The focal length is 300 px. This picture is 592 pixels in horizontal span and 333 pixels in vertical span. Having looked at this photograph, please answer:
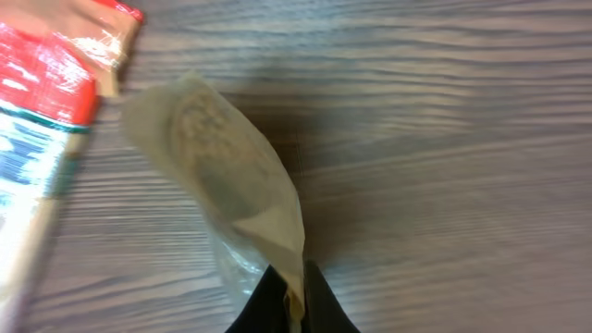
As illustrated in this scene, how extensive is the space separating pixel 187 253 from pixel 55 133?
112 millimetres

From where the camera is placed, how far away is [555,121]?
194 millimetres

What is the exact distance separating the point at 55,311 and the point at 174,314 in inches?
3.56

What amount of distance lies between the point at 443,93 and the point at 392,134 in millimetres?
40

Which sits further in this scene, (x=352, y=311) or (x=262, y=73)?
(x=352, y=311)

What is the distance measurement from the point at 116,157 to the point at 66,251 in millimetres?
84

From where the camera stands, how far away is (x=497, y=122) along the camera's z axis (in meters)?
0.193

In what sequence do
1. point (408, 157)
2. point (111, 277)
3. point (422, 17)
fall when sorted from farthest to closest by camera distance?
1. point (111, 277)
2. point (408, 157)
3. point (422, 17)

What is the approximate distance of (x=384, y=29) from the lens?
0.176 meters

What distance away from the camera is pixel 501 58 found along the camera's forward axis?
0.598 feet

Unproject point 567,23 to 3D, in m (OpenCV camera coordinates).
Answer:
(0.163, -0.084, 0.177)

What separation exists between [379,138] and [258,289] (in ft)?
0.482

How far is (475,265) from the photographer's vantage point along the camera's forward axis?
0.730ft

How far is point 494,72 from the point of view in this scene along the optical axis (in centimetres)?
18.4

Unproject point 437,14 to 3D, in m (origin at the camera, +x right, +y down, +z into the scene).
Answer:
(0.085, -0.089, 0.175)

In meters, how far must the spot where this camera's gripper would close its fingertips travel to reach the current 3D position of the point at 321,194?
0.113

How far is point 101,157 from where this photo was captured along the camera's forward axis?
19.5 centimetres

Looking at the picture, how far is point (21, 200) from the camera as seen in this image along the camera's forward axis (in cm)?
17.8

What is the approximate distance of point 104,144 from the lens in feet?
0.632

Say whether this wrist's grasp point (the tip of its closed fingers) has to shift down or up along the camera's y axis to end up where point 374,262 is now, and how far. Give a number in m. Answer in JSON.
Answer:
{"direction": "down", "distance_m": 0.037}

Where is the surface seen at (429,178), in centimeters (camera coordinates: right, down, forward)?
(9.2, 0.9, 20.3)

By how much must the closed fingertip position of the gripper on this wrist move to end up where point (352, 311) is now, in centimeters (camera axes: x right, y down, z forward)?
(4.7, 7.9, 13.7)

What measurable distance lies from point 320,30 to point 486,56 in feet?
0.337

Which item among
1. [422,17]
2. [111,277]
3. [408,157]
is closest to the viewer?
[422,17]

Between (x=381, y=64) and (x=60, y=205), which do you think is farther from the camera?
(x=60, y=205)

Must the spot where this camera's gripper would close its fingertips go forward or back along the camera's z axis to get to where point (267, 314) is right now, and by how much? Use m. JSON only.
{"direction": "back", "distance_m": 0.034}

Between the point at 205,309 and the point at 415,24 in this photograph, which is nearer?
the point at 415,24
